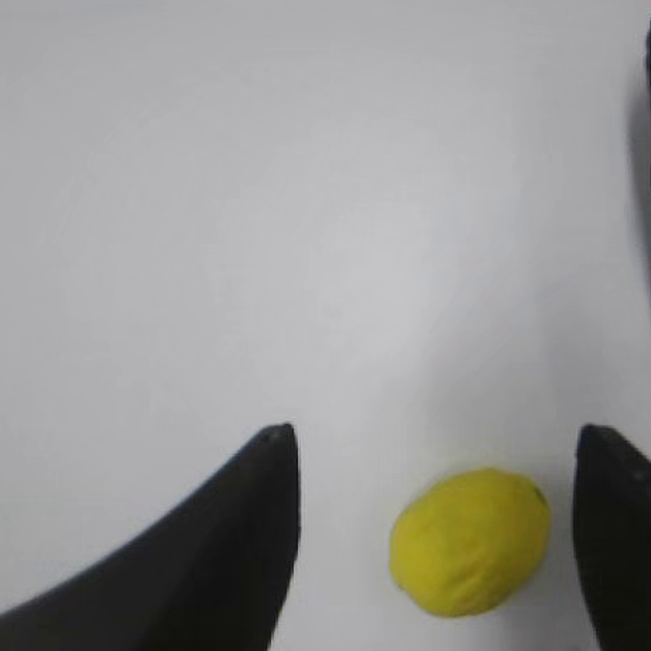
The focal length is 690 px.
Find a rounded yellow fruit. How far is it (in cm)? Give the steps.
Pixel: (469, 541)
Endpoints: (413, 598), (530, 481)
Apparent span = √((530 - 413)² + (598 - 481)²) = 165 px
Physical span ≈ 8.2 cm
Depth = focal length × physical span / apparent span = 690 × 8.2 / 165 = 34.3 cm
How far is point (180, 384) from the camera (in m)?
0.41
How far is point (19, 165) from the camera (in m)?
0.44
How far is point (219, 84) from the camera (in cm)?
43.2
